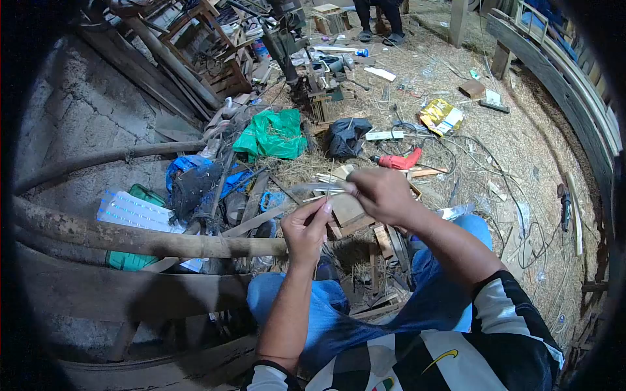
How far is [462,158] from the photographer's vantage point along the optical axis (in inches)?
33.64

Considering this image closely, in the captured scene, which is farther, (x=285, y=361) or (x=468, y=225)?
(x=468, y=225)

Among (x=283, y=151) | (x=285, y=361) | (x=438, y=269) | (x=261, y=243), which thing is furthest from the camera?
(x=283, y=151)

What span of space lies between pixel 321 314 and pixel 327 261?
1.410 feet

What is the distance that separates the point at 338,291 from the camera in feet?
2.391

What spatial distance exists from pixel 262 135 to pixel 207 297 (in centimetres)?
80.4

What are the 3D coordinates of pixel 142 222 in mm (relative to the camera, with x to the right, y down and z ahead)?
(-855, 103, 677)

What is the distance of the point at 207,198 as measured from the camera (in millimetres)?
826

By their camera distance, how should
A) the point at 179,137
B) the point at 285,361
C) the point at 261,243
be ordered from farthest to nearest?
the point at 179,137 > the point at 261,243 > the point at 285,361

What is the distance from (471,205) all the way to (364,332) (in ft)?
2.525

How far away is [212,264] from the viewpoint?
34.18 inches

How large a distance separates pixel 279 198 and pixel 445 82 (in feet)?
4.403

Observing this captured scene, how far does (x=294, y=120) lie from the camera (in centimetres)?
100.7

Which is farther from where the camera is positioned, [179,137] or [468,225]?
[179,137]

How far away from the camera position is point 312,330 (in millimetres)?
394

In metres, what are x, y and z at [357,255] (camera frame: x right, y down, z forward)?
(0.158, 0.231, 0.823)

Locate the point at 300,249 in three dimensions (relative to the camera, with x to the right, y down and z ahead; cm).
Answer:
(-3.1, 7.6, 30.9)

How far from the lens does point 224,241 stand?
65.5cm

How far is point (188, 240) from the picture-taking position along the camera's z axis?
535 millimetres

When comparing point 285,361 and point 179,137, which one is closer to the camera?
point 285,361

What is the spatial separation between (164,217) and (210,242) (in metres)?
0.454

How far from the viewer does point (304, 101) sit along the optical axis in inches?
40.68

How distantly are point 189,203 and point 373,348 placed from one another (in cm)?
90.2
